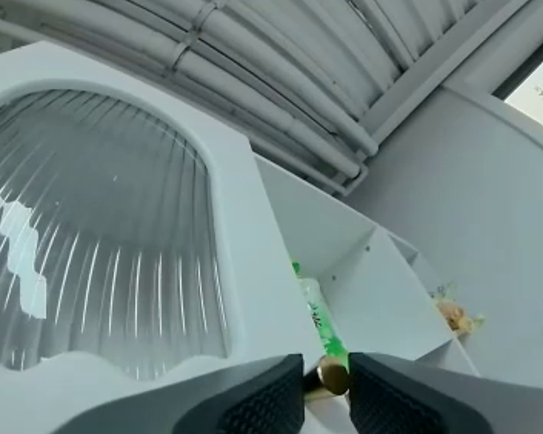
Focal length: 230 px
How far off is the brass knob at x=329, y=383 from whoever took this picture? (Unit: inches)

I'd say 3.4in.

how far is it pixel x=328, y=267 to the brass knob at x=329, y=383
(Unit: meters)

They're about 0.527m apart.

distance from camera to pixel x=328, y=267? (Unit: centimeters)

Roughly 59.6cm from the viewpoint.

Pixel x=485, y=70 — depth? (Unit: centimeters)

Pixel x=485, y=70 sits about 94.1cm away.

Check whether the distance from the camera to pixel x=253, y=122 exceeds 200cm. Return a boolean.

False

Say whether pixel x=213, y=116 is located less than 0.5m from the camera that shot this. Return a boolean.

False

